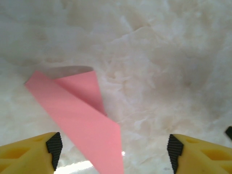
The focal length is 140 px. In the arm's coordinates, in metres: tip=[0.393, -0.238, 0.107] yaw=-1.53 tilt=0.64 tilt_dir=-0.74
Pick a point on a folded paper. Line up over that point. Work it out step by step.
Folded paper: at (78, 119)
Spot straight below the gripper: (80, 115)
Gap right in the image ≈ -0.002 m
Gap up in the image ≈ -0.006 m
Image right, in the arm's axes = (cos(yaw), sin(yaw)) = (cos(-1.53), sin(-1.53)) = (0.041, -0.999)
Image up, in the arm's axes = (-sin(yaw), cos(yaw)) = (0.999, 0.041)
Move = gap right · image right + gap up · image up = -0.002 · (0.041, -0.999) + (-0.006) · (0.999, 0.041) = (-0.006, 0.002) m
New position = tip + move = (0.393, -0.238) + (-0.006, 0.002) = (0.387, -0.236) m
Distance to move = √((-0.006)² + 0.002²) = 0.006 m
Already lined up (within 0.02 m)? 0.006 < 0.02, so yes
